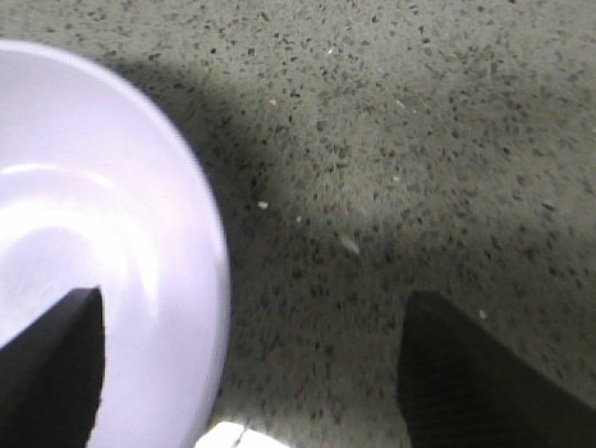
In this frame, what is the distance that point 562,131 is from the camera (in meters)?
0.213

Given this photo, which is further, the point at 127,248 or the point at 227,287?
the point at 127,248

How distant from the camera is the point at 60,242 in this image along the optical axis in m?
0.206

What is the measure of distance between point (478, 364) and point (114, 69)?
0.169 m

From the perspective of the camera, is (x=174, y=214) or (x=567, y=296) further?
(x=567, y=296)

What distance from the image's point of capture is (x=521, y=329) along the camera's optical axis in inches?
8.11

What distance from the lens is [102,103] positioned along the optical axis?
171 mm

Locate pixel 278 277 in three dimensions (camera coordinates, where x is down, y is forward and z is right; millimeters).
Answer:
(18, 212, -7)

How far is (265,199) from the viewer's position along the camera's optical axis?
0.214 m

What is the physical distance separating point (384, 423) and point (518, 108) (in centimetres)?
11.1

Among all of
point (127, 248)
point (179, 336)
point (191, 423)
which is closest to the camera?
point (191, 423)

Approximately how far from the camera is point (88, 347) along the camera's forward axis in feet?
0.348

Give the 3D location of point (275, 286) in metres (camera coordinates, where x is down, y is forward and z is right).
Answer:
(0.020, 0.211, -0.007)

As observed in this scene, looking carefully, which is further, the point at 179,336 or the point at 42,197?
the point at 42,197

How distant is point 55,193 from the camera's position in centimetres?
20.3

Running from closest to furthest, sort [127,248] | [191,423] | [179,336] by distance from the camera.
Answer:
1. [191,423]
2. [179,336]
3. [127,248]

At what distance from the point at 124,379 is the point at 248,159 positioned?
81mm

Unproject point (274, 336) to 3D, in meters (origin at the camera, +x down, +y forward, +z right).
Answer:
(0.036, 0.210, -0.008)

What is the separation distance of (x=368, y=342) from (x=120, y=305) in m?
0.080

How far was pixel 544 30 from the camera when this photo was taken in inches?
8.55

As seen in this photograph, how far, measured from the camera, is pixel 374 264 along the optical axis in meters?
0.211

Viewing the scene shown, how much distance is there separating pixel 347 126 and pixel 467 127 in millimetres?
40
